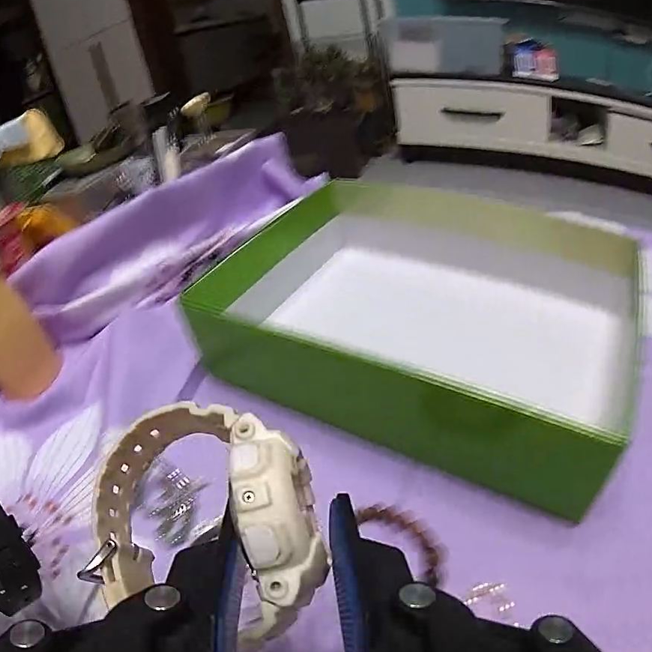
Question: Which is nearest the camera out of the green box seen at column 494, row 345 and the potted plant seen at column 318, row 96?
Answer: green box

